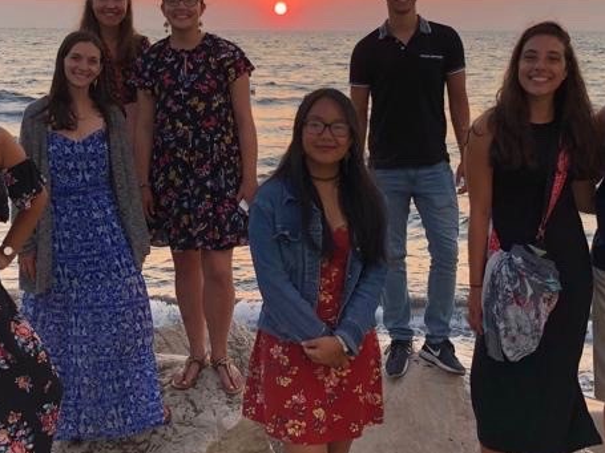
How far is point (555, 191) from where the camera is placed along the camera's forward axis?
4120 millimetres

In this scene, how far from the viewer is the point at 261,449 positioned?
6074 millimetres

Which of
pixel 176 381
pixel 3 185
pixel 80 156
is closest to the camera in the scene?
pixel 3 185

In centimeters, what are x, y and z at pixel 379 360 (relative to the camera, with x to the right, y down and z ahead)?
(33, 57, 413)

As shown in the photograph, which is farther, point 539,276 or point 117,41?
point 117,41

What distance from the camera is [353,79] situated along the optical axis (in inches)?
238

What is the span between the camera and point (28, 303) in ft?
17.4

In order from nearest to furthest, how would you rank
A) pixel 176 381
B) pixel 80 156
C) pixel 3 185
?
1. pixel 3 185
2. pixel 80 156
3. pixel 176 381

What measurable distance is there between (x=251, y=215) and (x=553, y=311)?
140cm

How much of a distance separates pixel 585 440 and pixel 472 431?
184 centimetres

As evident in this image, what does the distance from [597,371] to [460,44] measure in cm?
259

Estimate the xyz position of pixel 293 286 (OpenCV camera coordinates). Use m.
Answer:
(-0.04, 0.24, 3.93)

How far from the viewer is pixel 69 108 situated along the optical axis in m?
4.94

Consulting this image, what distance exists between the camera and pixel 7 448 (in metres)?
3.89

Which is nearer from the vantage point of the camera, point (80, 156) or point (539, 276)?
point (539, 276)

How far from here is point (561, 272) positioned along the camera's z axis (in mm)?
4205

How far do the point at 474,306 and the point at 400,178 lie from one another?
1.78 meters

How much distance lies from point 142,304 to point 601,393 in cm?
243

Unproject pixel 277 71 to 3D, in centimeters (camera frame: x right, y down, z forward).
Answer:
(-126, -779, 4792)

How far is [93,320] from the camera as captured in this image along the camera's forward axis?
517 centimetres

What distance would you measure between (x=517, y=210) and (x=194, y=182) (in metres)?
2.01

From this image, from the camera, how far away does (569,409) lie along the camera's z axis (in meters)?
4.37

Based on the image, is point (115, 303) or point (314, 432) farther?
point (115, 303)
